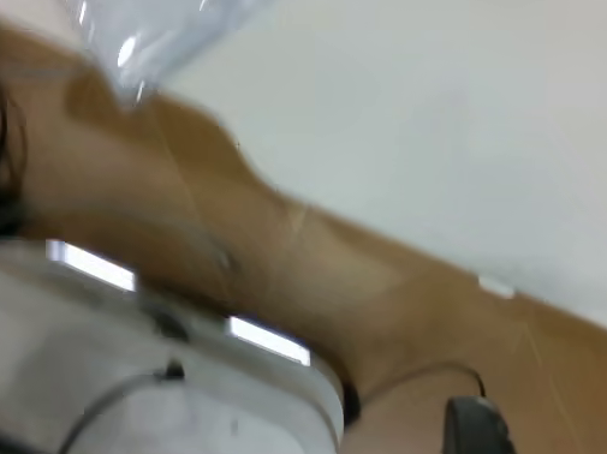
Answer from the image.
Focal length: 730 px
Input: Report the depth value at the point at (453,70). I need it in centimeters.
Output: roughly 39.6 cm
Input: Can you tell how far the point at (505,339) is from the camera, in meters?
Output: roughly 1.151 m
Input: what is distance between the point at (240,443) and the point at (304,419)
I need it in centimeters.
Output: roughly 6.5 cm
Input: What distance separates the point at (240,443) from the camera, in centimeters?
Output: roughly 68.8 cm
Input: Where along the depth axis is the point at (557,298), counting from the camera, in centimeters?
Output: roughly 39.4 cm
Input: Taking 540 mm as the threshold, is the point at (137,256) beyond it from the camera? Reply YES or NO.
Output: YES
